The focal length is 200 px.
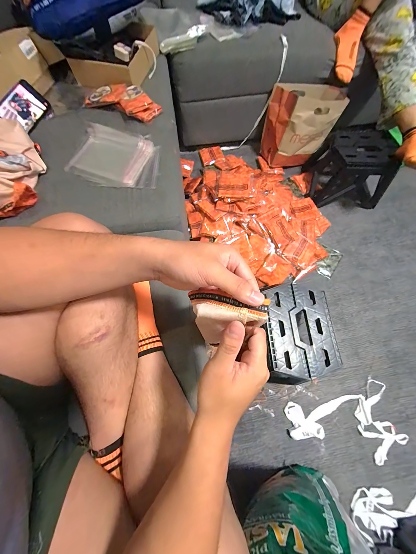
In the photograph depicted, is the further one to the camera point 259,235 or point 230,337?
point 259,235

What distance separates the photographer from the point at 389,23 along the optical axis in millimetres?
766

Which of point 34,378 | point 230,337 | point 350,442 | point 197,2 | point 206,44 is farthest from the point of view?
point 197,2

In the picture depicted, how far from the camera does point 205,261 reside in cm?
20.9

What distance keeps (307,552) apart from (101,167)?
912 millimetres

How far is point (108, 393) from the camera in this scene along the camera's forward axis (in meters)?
0.341

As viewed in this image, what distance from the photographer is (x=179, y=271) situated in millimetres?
216

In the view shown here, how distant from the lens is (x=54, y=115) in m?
0.650

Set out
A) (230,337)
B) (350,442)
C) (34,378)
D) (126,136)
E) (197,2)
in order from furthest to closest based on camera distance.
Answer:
(197,2), (350,442), (126,136), (34,378), (230,337)

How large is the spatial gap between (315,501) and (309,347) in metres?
0.335

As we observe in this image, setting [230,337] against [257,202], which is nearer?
[230,337]

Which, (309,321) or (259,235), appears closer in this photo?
(309,321)

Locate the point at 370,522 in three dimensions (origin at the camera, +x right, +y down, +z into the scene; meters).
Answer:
(0.492, 0.744, 0.619)

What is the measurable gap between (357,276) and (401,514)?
0.784 meters

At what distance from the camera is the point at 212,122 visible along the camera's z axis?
1.025m

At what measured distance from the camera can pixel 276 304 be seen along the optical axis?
631mm

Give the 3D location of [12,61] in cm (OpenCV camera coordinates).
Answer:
(-57.6, -63.8, 60.3)

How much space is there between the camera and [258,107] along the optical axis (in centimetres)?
96.3

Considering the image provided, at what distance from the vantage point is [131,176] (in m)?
0.565

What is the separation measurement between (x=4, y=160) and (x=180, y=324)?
56.6 cm

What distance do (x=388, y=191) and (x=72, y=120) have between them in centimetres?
140.0

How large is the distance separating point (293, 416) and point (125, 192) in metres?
0.901

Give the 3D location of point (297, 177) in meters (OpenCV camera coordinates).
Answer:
(0.464, -0.516, 1.062)
